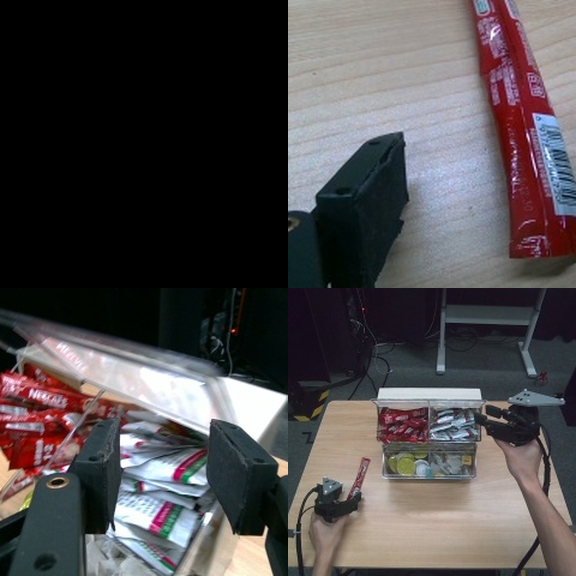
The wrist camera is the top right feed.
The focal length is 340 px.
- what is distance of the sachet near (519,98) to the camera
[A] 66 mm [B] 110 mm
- B
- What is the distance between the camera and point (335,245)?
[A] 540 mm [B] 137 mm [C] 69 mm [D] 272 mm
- C
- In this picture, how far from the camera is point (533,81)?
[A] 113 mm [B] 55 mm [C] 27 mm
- A
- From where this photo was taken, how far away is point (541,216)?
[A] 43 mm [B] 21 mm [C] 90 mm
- C
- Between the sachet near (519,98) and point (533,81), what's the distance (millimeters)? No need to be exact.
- 9 mm.
